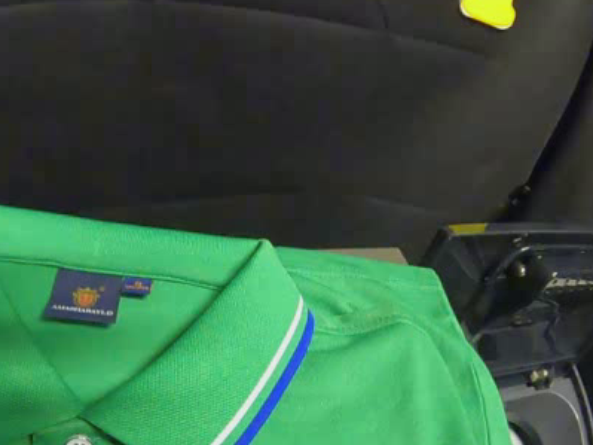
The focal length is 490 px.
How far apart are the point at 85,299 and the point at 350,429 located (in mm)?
115

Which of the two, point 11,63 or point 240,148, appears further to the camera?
point 240,148

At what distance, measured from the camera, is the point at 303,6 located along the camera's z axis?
2.025 feet

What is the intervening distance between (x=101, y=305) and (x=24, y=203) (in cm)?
57.6

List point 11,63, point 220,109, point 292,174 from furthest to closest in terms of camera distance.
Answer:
point 292,174 → point 220,109 → point 11,63

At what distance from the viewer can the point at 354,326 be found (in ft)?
0.686

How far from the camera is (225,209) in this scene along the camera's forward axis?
0.807 meters

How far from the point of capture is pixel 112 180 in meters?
0.682

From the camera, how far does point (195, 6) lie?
1.835 ft

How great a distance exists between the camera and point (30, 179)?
617mm

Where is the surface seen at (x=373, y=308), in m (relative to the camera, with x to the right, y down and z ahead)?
(0.037, 0.043, 0.223)

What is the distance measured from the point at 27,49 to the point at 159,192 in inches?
12.64

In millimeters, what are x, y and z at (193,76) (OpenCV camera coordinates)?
(-121, -226, 626)

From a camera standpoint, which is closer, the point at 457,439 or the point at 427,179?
the point at 457,439

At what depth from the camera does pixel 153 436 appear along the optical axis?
131 mm

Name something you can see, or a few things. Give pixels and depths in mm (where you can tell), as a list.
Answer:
- small washing machine [550, 399]
- folded green polo shirt [80, 444]: 124 mm

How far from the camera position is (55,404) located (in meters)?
0.130

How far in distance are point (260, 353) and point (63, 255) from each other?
9.5cm
